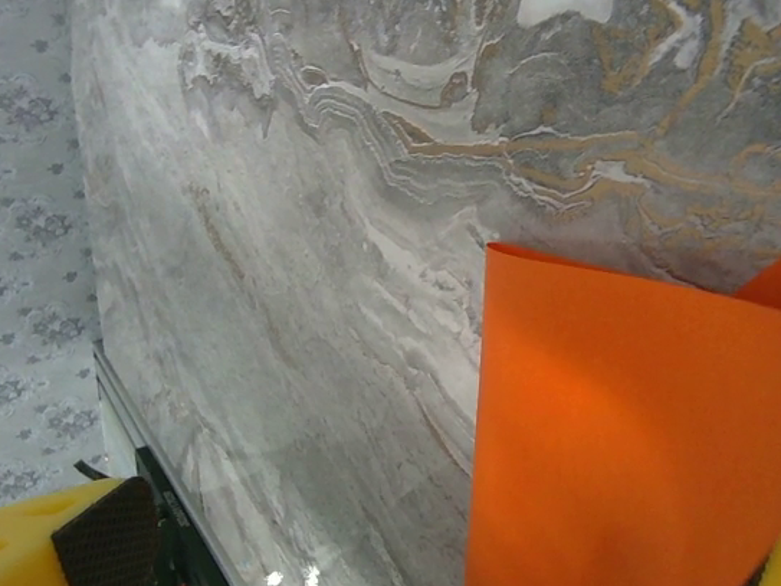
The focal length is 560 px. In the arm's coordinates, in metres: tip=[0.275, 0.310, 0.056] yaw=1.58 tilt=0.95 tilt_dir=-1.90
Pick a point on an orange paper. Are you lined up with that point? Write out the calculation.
Orange paper: at (660, 421)
Where the gripper would land, going straight down: (549, 443)
Error right in the image: about 0.023 m
Error up in the image: about 0.013 m
Image right, in the arm's axes = (cos(yaw), sin(yaw)) = (cos(1.58), sin(1.58)) = (-0.009, 1.000)
Image up, in the arm's axes = (-sin(yaw), cos(yaw)) = (-1.000, -0.009)
Move = error right * image right + error up * image up = 0.023 * (-0.009, 1.000) + 0.013 * (-1.000, -0.009) = (-0.013, 0.023) m
Goal = tip + move = (0.275, 0.310) + (-0.013, 0.023) = (0.262, 0.333) m
Length of the move = sqrt((-0.013)^2 + 0.023^2) = 0.026 m
Lined up (within 0.02 m)? 0.026 >= 0.02, so no
